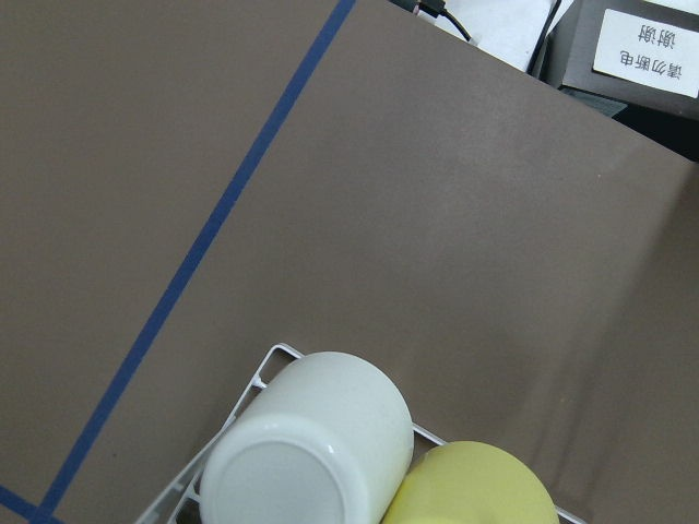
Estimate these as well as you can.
Pixel column 459, row 293 sits 32.5 cm from the camera.
Pixel column 96, row 49 sits 33.6 cm from the camera.
Pixel column 289, row 233 sits 32.8 cm from the camera.
Pixel column 144, row 249 sits 32.7 cm from the camera.
Pixel column 544, row 248 sits 32.7 cm from the camera.
Pixel column 587, row 80 sits 37.0 cm from the camera.
